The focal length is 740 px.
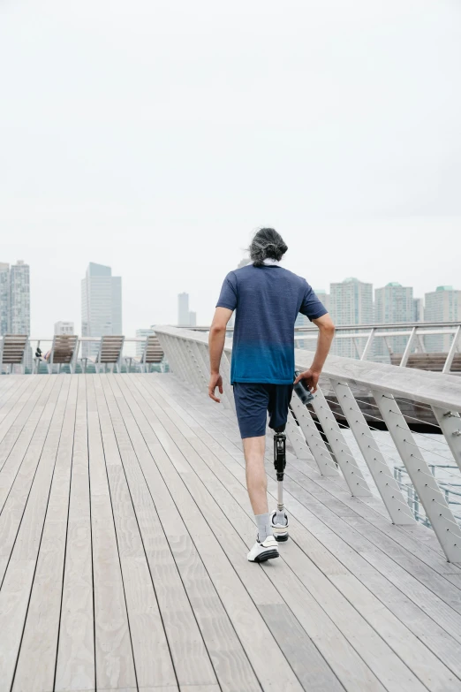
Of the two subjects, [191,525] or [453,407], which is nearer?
[453,407]

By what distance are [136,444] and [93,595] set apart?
353 centimetres

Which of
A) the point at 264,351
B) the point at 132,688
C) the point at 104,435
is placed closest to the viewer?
the point at 132,688

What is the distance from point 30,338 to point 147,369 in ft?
9.54

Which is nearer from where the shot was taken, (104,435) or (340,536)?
(340,536)

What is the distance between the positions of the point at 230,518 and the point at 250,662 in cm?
175

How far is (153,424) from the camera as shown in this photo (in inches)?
297

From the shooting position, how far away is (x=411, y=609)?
272 cm

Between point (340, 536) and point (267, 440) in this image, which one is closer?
point (340, 536)

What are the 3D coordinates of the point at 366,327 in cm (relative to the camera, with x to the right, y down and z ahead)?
(239, -33, 1292)

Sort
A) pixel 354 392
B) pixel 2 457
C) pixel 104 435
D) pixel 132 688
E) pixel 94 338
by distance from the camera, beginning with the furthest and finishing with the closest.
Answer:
pixel 94 338 > pixel 354 392 > pixel 104 435 > pixel 2 457 > pixel 132 688

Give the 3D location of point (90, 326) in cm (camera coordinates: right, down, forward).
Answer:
(-353, -49, 1856)

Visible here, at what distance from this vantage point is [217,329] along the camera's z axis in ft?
10.9

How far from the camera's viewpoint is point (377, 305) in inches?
885

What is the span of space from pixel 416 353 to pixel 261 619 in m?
9.52

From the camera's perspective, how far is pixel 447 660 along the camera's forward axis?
90.7 inches

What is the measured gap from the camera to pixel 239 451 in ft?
20.0

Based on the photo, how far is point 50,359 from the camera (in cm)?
1706

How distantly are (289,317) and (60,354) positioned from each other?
1440cm

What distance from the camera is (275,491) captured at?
469 centimetres

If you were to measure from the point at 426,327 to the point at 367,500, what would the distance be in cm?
754

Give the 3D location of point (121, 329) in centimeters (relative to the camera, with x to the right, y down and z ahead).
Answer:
(-268, -41, 1809)

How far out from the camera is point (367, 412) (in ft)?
41.5
